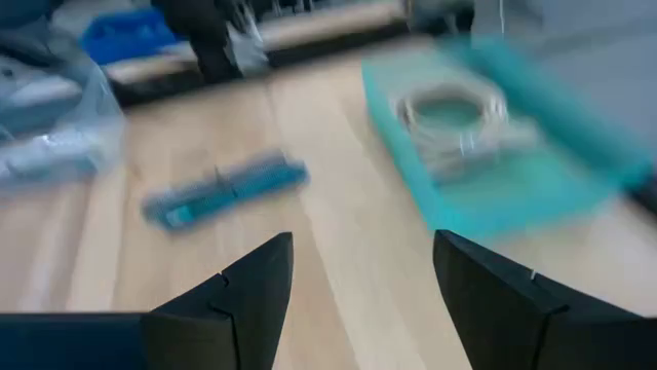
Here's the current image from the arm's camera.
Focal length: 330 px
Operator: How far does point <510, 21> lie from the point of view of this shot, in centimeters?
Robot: About 240.4 centimeters.
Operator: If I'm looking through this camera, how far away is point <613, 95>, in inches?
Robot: Somewhere near 69.2 inches.
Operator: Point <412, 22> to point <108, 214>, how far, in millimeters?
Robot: Around 552 millimeters.
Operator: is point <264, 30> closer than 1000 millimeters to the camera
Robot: Yes
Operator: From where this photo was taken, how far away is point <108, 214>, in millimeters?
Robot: The depth is 375 millimeters.
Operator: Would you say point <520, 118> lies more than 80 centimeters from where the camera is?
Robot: No
